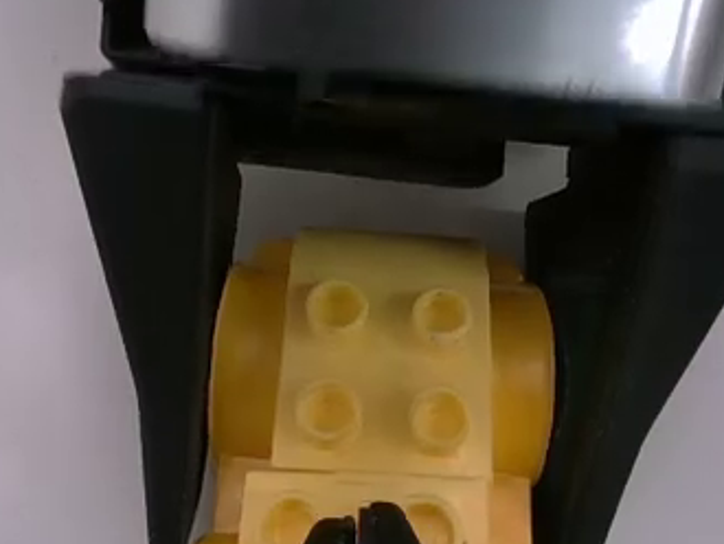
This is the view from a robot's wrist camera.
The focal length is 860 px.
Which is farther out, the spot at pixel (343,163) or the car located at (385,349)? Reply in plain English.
As for the spot at pixel (343,163) and the car located at (385,349), the farther away is the spot at pixel (343,163).

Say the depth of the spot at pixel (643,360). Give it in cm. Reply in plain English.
The z-distance from the camera to the spot at pixel (643,360) is 12.6 centimetres.

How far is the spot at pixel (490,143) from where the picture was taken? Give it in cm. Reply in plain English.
The camera is separated from the spot at pixel (490,143) by 16.1 centimetres.

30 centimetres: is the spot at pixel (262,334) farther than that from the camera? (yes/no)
no

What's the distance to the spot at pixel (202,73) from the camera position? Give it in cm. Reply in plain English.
The spot at pixel (202,73) appears at a camera distance of 11.6 centimetres.

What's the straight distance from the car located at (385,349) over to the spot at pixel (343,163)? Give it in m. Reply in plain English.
The 3D distance between the car located at (385,349) and the spot at pixel (343,163) comes to 0.041 metres.

